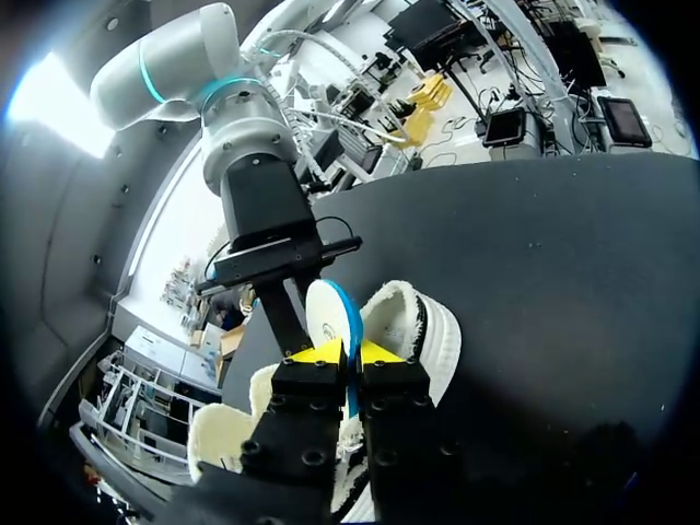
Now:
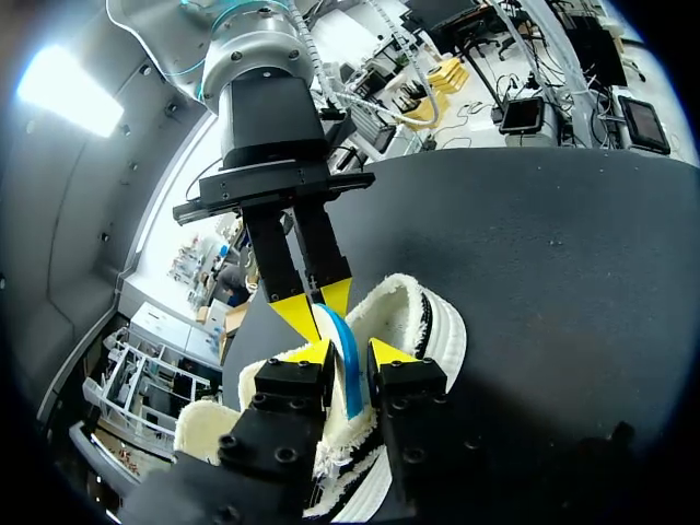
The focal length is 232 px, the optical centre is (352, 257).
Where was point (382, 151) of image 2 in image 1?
[369, 171]
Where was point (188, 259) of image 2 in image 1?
[181, 283]
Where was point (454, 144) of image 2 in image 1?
[439, 161]
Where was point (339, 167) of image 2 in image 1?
[329, 188]
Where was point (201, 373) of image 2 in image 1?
[198, 397]
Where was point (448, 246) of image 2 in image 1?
[438, 257]
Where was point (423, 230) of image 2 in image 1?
[414, 244]
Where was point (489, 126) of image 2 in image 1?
[473, 139]
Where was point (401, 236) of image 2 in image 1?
[394, 251]
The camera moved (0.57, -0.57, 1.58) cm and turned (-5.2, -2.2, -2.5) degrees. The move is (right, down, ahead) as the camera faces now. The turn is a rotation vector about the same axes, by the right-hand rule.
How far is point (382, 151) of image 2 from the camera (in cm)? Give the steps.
Match in image 1: (369, 171)
Lens distortion: too large to triangulate
Depth ≈ 155.7 cm
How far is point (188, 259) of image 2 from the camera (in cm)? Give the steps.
Match in image 1: (181, 283)
Lens distortion: too large to triangulate
Depth ≈ 371.0 cm
